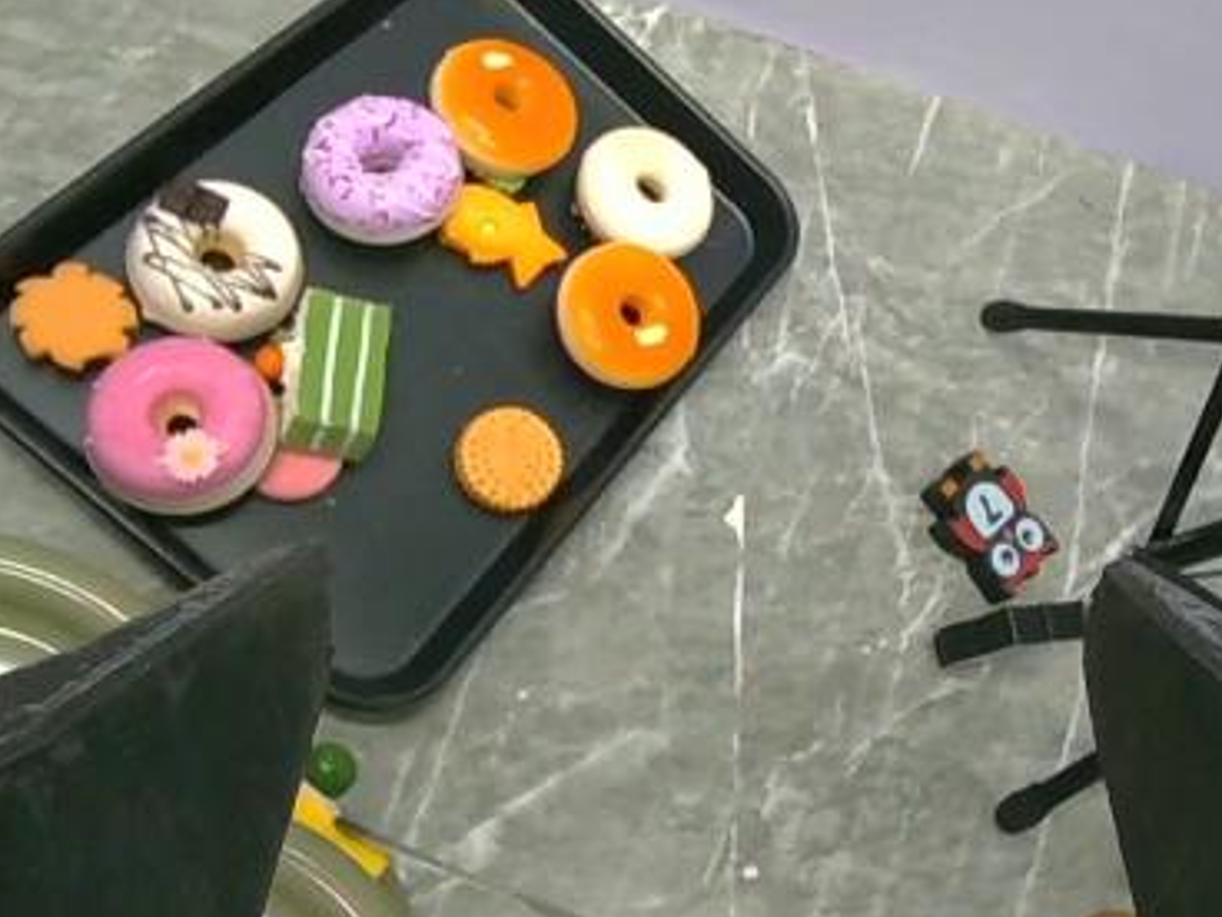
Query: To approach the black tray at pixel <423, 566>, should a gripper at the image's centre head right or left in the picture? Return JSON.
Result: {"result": "left"}
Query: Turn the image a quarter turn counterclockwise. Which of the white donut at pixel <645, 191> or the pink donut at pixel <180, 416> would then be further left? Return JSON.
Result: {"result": "the white donut"}
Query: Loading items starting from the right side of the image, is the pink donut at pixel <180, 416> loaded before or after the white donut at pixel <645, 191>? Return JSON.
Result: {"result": "after"}
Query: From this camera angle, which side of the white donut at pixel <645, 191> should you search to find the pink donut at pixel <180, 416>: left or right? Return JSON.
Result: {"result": "left"}
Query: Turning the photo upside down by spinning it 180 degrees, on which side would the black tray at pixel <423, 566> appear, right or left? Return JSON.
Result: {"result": "right"}
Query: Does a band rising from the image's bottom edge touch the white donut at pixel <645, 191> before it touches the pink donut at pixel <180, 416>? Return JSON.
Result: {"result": "no"}
